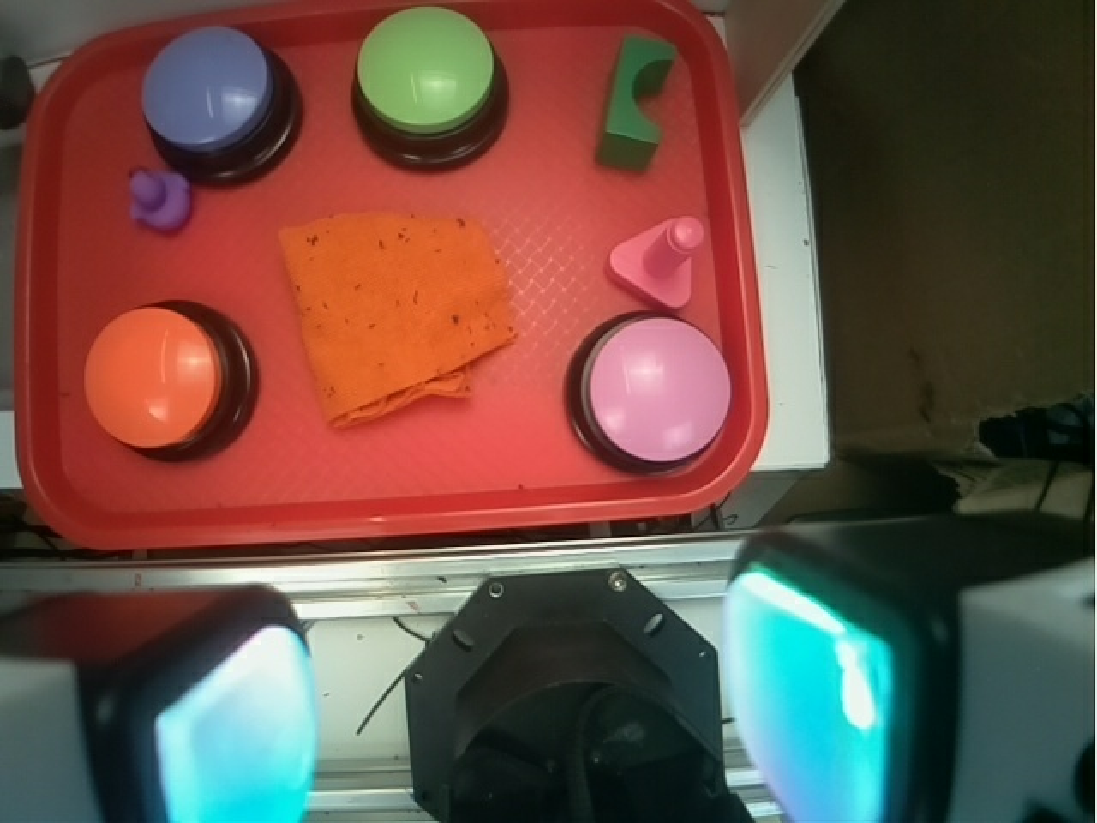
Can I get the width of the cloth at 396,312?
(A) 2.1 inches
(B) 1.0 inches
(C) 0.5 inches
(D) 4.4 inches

(D) 4.4 inches

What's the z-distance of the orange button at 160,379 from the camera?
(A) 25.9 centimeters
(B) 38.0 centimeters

(A) 25.9 centimeters

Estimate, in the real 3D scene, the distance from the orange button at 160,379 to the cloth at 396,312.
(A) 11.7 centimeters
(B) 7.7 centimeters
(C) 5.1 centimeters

(A) 11.7 centimeters

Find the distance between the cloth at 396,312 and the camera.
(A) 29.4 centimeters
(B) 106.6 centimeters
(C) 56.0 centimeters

(A) 29.4 centimeters

